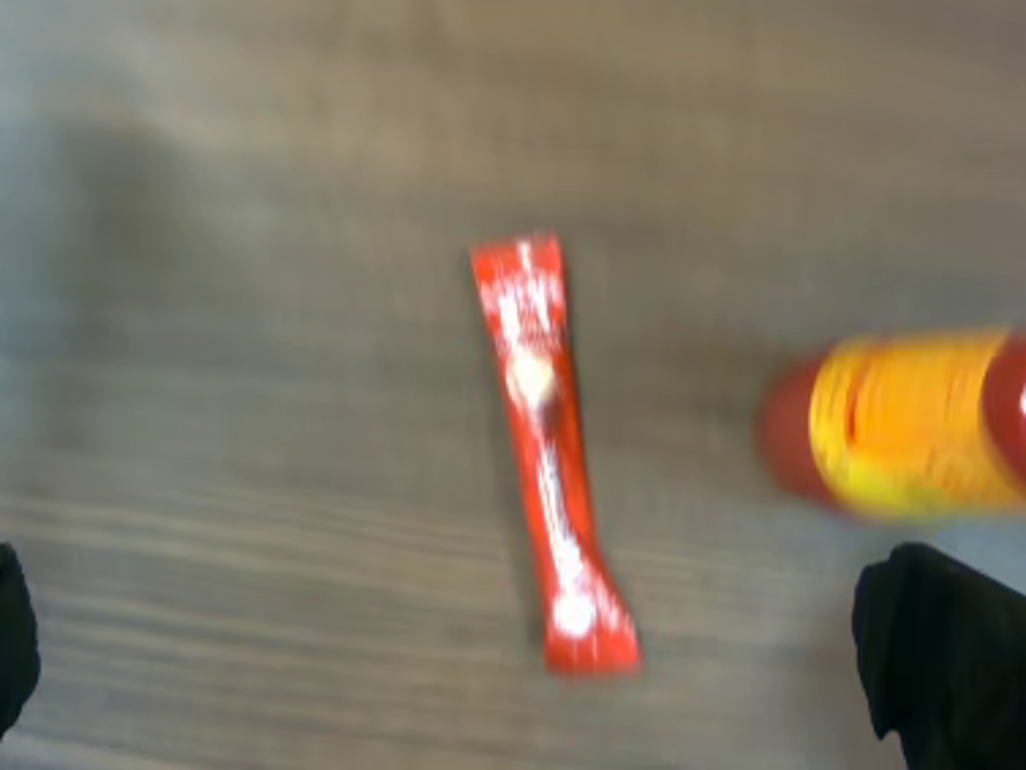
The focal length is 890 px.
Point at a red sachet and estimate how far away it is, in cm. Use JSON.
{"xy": [521, 270], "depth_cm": 33.1}
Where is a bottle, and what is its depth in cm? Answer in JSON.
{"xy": [967, 420], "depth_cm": 23.0}
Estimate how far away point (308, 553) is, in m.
0.31
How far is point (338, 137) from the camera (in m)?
0.34
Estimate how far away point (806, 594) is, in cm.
32.8
